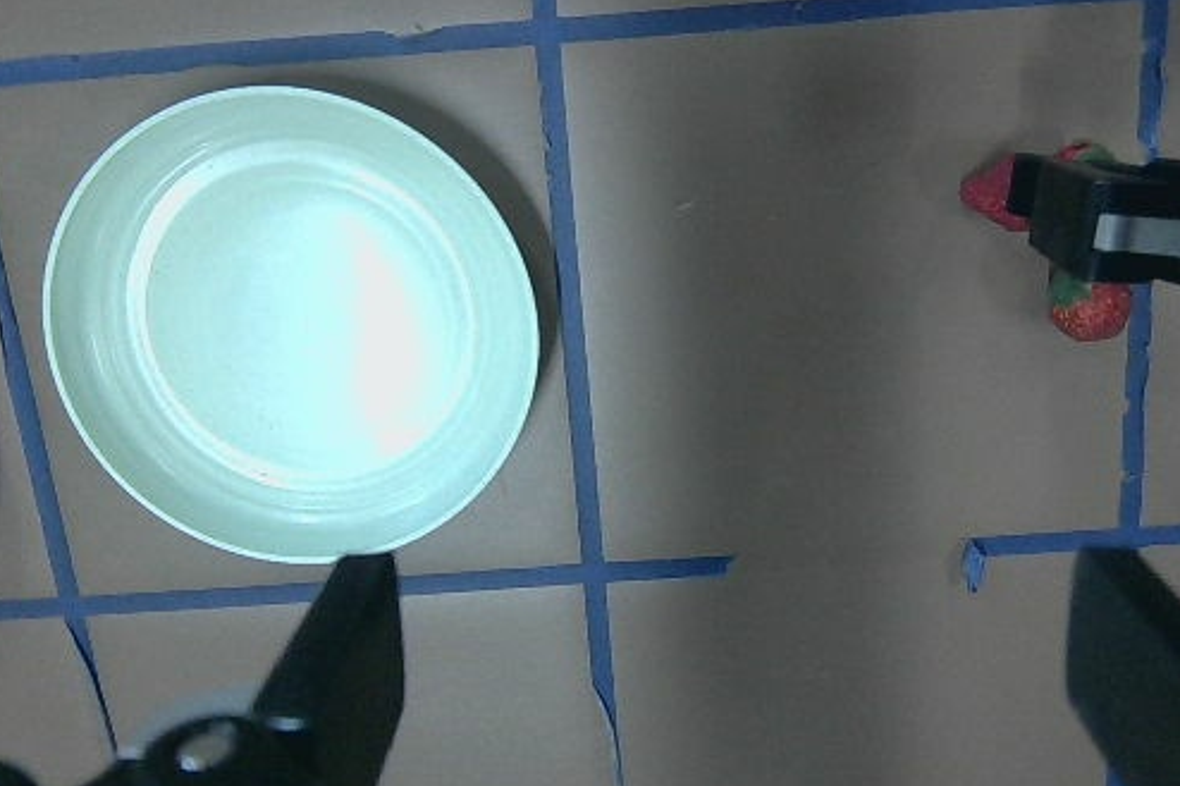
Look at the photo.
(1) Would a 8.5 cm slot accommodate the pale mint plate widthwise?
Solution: No.
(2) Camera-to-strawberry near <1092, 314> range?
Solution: 44.0 cm.
